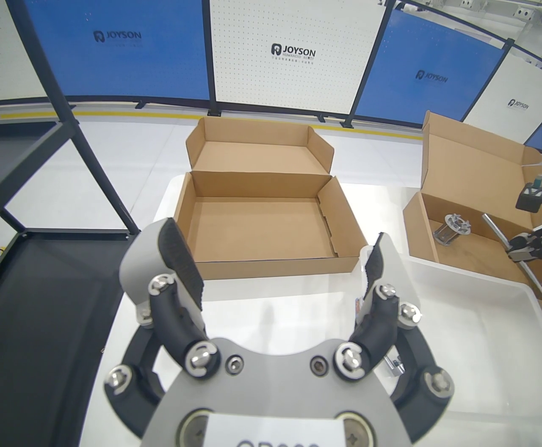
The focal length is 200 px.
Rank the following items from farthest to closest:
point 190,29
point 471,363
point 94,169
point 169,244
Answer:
1. point 190,29
2. point 94,169
3. point 471,363
4. point 169,244

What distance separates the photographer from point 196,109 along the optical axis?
1.979m

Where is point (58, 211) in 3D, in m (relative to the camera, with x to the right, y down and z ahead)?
(-1.159, -0.073, 1.050)

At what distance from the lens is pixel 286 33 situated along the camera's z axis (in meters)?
1.579

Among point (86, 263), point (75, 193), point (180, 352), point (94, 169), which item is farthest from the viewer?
point (75, 193)

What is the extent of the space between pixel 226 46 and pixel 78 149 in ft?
5.971

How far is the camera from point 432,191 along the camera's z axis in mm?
466

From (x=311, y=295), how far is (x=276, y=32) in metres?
2.085

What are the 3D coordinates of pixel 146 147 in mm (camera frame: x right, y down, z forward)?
(-953, -609, 1554)

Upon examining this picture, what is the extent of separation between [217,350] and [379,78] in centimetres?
255.2

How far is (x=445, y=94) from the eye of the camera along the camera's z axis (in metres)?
1.978

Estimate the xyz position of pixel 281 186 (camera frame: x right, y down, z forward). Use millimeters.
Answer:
(34, -91, 475)

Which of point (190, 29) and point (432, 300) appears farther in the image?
point (190, 29)

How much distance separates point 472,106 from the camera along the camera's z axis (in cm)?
207.7

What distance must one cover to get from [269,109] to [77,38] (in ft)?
5.553

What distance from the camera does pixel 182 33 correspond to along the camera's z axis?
58.98 inches

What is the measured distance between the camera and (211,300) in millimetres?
323

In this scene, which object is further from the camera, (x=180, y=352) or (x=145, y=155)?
(x=145, y=155)

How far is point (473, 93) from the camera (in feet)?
6.431

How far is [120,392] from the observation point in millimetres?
62

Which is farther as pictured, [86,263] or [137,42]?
[137,42]

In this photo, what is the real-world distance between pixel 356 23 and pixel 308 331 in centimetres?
227.8

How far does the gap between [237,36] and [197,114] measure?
2.404 feet
